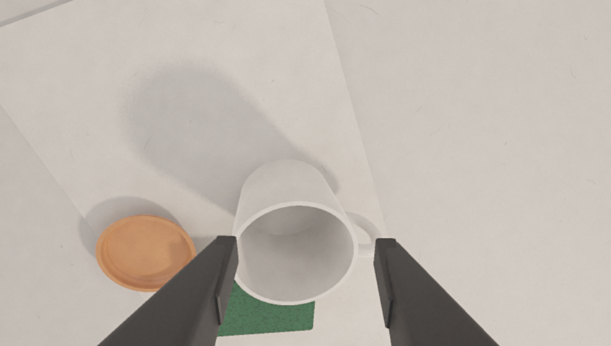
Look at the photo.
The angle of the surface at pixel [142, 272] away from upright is 88°.
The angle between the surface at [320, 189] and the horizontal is 85°.
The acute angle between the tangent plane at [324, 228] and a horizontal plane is 84°.
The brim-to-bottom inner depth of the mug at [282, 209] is 7.5 cm.
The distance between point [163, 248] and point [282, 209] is 11.1 cm.
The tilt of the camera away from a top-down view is 29°.
